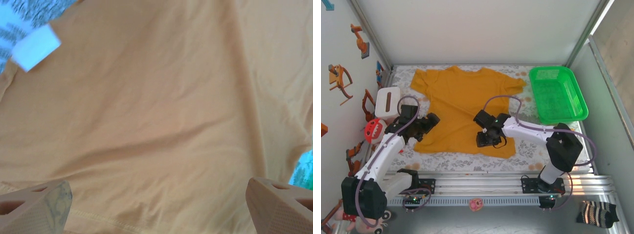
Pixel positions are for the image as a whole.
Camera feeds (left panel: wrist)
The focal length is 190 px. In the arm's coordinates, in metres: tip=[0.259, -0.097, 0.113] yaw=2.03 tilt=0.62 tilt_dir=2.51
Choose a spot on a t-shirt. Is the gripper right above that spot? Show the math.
T-shirt: at (161, 107)
Where the gripper would land: (98, 139)
Error right in the image ≈ 0.071 m
Error up in the image ≈ 0.024 m
Image right, in the arm's axes = (cos(yaw), sin(yaw)) = (cos(2.03), sin(2.03)) = (-0.443, 0.896)
Image up, in the arm's axes = (-sin(yaw), cos(yaw)) = (-0.896, -0.443)
Move = error right · image right + error up · image up = 0.071 · (-0.443, 0.896) + 0.024 · (-0.896, -0.443) = (-0.053, 0.053) m
Target = tip + move = (0.259, -0.097) + (-0.053, 0.053) = (0.206, -0.044) m
Length of the move = √((-0.053)² + 0.053²) = 0.075 m
Lined up (within 0.02 m)? 0.075 ≥ 0.02, so no
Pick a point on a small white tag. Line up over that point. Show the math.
Small white tag: at (35, 46)
Where the gripper would land: (98, 139)
Error right in the image ≈ -0.042 m
Error up in the image ≈ 0.079 m
Image right, in the arm's axes = (cos(yaw), sin(yaw)) = (cos(2.03), sin(2.03)) = (-0.443, 0.896)
Image up, in the arm's axes = (-sin(yaw), cos(yaw)) = (-0.896, -0.443)
Move = error right · image right + error up · image up = -0.042 · (-0.443, 0.896) + 0.079 · (-0.896, -0.443) = (-0.052, -0.073) m
Target = tip + move = (0.259, -0.097) + (-0.052, -0.073) = (0.207, -0.170) m
Length of the move = √((-0.052)² + (-0.073)²) = 0.090 m
Already lined up (within 0.02 m)? 0.090 ≥ 0.02, so no
